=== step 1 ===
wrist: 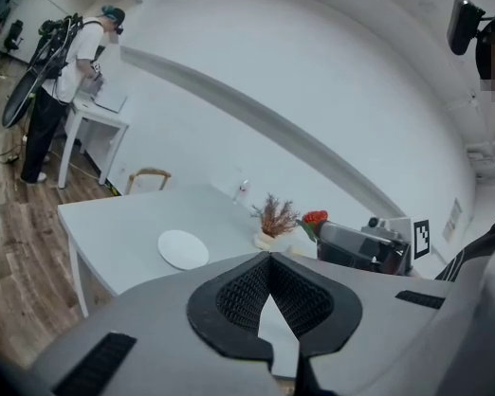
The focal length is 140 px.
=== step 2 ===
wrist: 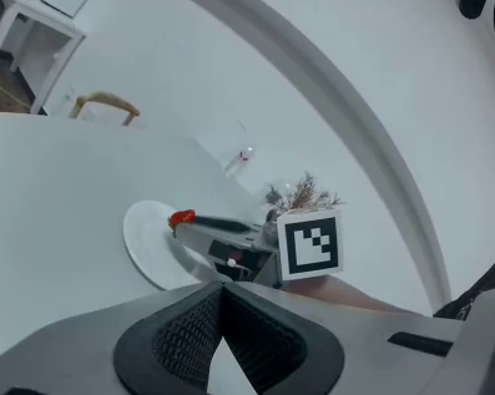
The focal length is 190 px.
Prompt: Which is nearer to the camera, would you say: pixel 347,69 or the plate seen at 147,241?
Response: The plate seen at 147,241.

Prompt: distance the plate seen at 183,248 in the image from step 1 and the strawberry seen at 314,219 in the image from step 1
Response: Approx. 372mm.

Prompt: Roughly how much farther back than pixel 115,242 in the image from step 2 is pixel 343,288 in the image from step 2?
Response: Approx. 46mm.

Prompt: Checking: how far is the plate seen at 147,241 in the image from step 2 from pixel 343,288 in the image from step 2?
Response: Approx. 250mm.

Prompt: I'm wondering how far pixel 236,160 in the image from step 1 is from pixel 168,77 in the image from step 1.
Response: Approx. 1122mm.

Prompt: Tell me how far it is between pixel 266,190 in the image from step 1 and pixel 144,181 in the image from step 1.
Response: Approx. 1120mm.

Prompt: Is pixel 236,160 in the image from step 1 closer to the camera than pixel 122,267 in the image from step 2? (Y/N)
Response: N.

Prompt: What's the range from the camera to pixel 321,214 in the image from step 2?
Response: Approx. 181mm.

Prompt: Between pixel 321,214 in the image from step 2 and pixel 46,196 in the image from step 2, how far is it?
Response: Approx. 278mm.

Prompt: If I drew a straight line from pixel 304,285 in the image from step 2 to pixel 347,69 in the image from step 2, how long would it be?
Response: Approx. 929mm.

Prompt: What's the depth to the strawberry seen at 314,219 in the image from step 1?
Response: Approx. 164mm.

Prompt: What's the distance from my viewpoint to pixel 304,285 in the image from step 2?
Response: Approx. 208mm.

